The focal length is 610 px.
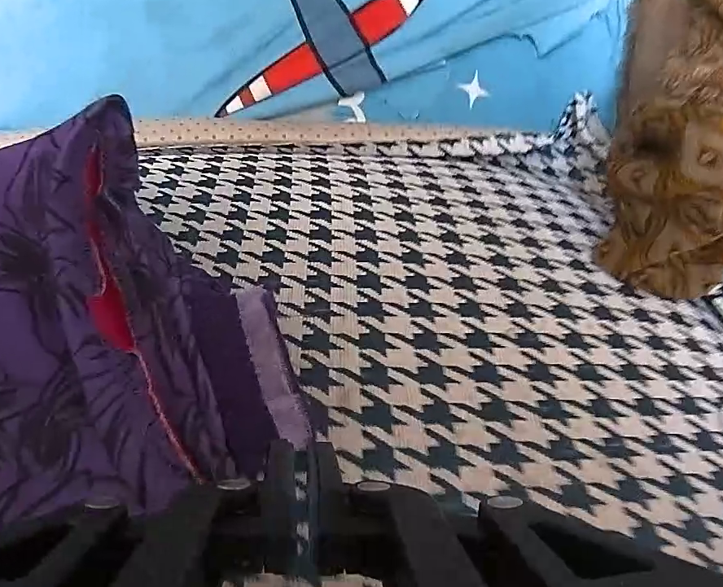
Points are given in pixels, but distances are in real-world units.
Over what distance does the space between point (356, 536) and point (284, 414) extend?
0.421ft

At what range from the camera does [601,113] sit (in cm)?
46.1

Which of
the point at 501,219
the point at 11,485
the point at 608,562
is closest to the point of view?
the point at 608,562

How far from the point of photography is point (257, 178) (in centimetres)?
39.0

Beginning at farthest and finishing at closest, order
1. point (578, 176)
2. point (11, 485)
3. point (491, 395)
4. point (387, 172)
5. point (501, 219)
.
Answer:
1. point (578, 176)
2. point (387, 172)
3. point (501, 219)
4. point (491, 395)
5. point (11, 485)

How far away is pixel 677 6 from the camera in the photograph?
13.92 inches

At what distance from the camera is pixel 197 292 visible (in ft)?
0.805

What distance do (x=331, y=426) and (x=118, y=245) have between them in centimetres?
11.4

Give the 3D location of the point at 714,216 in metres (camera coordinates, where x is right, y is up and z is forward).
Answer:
(0.179, 0.040, 0.268)

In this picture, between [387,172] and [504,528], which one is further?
[387,172]

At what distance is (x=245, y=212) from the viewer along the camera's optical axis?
35.5cm

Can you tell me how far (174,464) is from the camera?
16.1 cm

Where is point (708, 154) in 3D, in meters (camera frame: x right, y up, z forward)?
(0.168, 0.067, 0.252)

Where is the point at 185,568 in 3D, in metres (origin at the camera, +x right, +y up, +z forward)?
(-0.020, -0.033, 0.065)

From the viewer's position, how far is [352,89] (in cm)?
45.7

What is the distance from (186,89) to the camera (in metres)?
0.441

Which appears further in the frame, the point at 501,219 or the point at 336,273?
the point at 501,219

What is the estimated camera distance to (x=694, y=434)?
23.7cm

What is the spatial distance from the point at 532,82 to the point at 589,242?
176 mm

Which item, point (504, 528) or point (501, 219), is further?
point (501, 219)

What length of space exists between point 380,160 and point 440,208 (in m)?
0.083

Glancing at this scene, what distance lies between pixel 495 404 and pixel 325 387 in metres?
0.071

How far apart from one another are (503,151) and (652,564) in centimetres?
43.6
